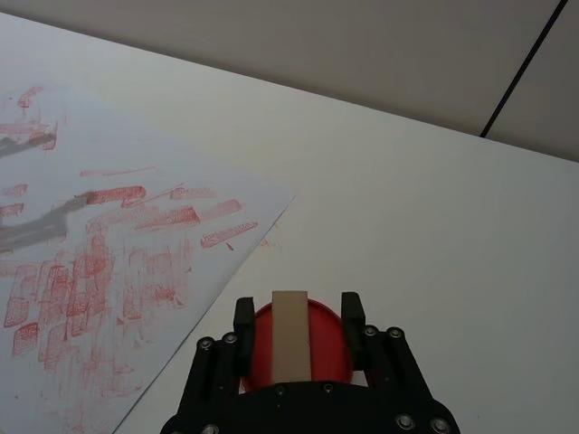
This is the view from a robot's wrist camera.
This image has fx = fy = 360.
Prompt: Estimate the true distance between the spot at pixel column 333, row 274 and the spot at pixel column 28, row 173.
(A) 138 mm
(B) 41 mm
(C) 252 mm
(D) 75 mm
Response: C

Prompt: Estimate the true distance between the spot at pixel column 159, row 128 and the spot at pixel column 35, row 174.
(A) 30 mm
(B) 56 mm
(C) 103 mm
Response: C

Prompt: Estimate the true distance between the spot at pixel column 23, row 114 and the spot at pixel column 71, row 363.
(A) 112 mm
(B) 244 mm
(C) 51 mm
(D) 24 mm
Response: B

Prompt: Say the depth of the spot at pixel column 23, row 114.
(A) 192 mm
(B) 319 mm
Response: B

